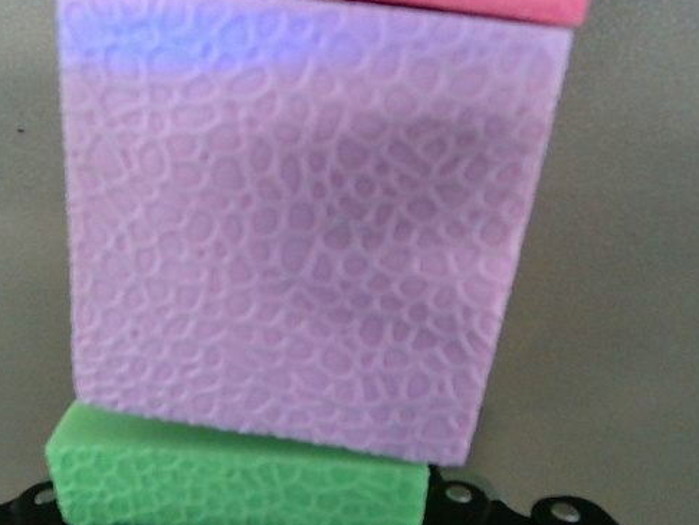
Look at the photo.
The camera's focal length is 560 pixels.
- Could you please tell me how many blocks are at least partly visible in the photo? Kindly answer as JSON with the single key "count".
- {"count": 3}
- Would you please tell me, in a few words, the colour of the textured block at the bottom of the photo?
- Bright green
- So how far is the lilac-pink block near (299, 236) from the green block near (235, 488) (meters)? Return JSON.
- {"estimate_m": 0.045}
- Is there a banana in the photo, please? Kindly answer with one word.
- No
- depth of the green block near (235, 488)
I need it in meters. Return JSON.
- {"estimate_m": 0.090}
